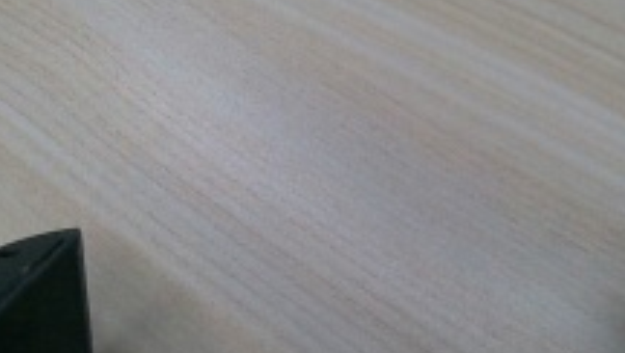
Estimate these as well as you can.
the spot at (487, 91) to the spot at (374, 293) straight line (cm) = 5
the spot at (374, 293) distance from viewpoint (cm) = 11
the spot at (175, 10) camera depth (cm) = 14
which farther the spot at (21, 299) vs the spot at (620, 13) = spot at (620, 13)
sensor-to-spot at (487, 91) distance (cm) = 13
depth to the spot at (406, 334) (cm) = 10
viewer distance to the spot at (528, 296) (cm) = 11
